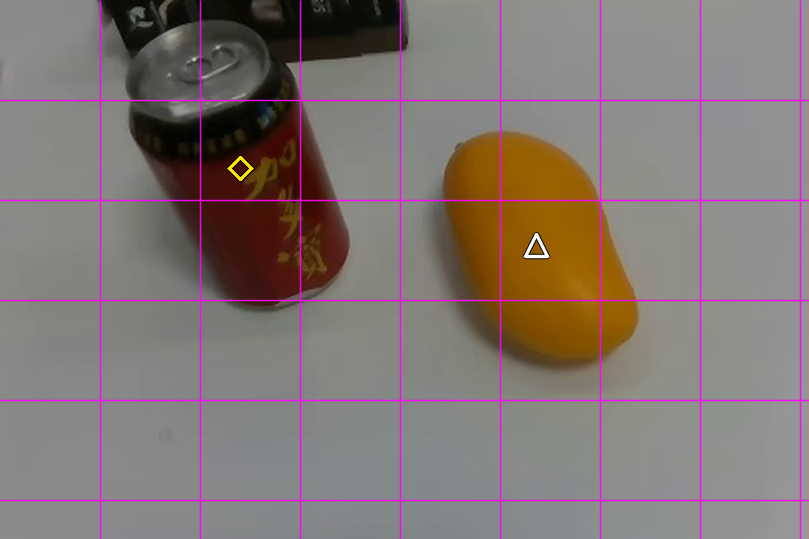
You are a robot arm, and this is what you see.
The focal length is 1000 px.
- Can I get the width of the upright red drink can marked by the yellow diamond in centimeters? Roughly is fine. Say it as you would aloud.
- Six centimetres
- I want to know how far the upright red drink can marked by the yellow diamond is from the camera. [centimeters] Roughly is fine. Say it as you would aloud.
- Thirty-eight centimetres
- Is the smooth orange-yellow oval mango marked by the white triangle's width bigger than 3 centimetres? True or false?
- True
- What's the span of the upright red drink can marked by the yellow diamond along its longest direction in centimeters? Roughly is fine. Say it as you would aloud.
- Twelve centimetres
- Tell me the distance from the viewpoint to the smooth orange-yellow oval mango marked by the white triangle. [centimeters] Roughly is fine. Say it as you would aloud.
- Forty centimetres
